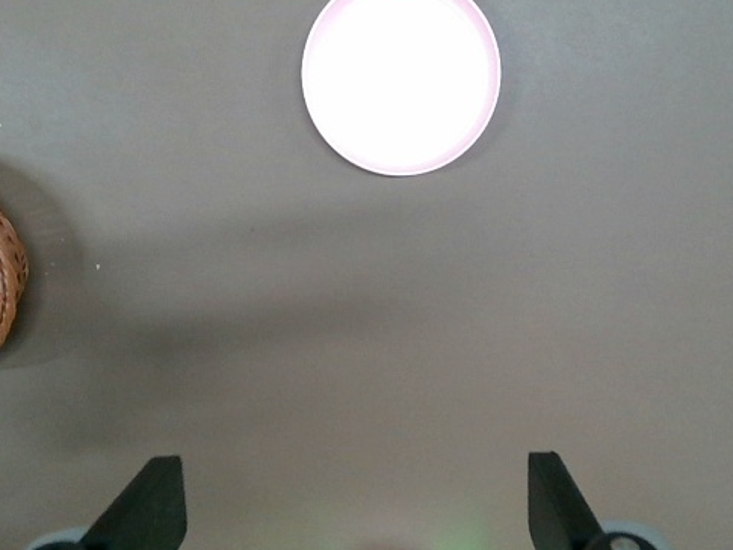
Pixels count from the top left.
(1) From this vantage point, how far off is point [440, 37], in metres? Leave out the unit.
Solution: 0.567
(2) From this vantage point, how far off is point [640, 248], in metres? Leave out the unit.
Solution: 0.617
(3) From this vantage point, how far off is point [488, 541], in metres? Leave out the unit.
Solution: 0.731
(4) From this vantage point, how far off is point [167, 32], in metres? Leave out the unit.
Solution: 0.592
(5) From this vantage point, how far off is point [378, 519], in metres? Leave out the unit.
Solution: 0.731
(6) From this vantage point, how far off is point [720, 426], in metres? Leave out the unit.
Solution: 0.667
